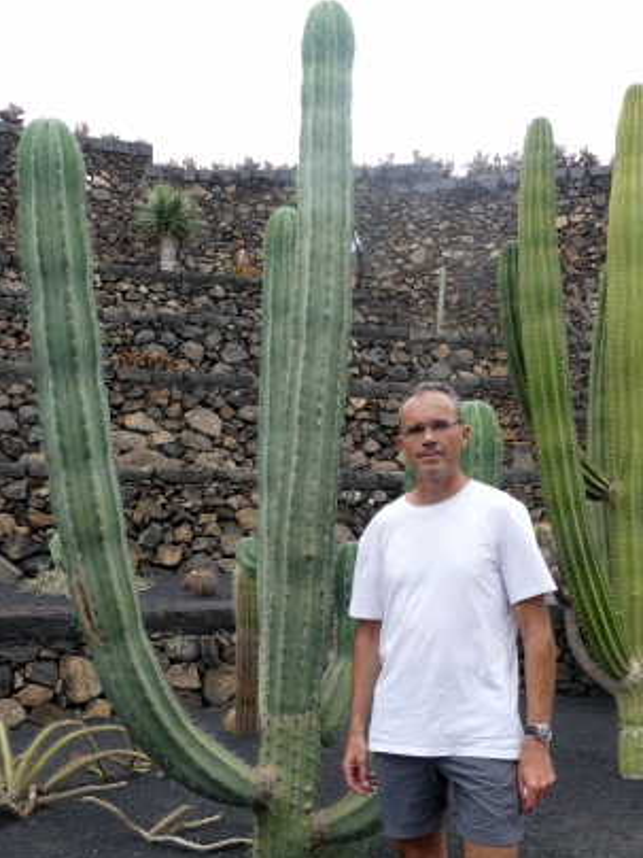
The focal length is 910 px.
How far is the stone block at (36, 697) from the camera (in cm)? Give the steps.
Edge pixels: (16, 693), (51, 701)
Actual span: about 22.3 cm
Span in pixels = sqrt((51 - 16)^2 + (701 - 693)^2) = 36 px
Distance = focal length * actual span / span in pixels = 910 * 22.3 / 36 = 563.7 cm
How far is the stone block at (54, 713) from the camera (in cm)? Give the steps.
Edge pixels: (30, 721), (70, 710)
Actual span: about 26.4 cm
Span in pixels = sqrt((70 - 30)^2 + (721 - 710)^2) = 41 px
Distance = focal length * actual span / span in pixels = 910 * 26.4 / 41 = 586.0 cm
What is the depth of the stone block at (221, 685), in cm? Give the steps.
Edge pixels: (222, 664), (222, 706)
Actual span: about 28.7 cm
Span in pixels = 706 - 664 = 42 px
Distance = focal length * actual span / span in pixels = 910 * 28.7 / 42 = 621.8 cm
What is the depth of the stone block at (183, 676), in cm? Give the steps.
Edge pixels: (165, 675), (199, 675)
Actual span: about 23.2 cm
Span in pixels = 199 - 165 = 34 px
Distance = focal length * actual span / span in pixels = 910 * 23.2 / 34 = 620.9 cm
